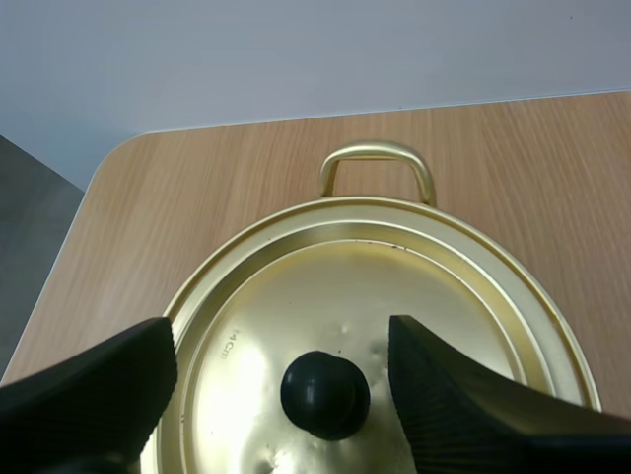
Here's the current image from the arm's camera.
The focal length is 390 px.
**Question:** From this vantage point, how far off is pixel (x=241, y=370)?
**Answer:** 15.4 cm

**Question:** Give the depth of pixel (x=151, y=290) relative to the camera.
**Answer:** 27.2 cm

**Question:** Less than 38 cm between the lens and pixel (x=421, y=194)? Answer yes or no.
**Answer:** yes

**Question:** Quick check: how far is pixel (x=421, y=194) from pixel (x=300, y=324)?
**Answer:** 7.6 cm

**Question:** What's the z-distance of pixel (x=523, y=24) from the camera?
**Answer:** 22.4 cm

**Question:** Between pixel (x=241, y=370) and pixel (x=172, y=358), how far is it?
**Answer:** 4.8 cm

**Question:** Which of pixel (x=300, y=324) and pixel (x=172, y=358) is at the front, depth-wise?
**Answer:** pixel (x=172, y=358)

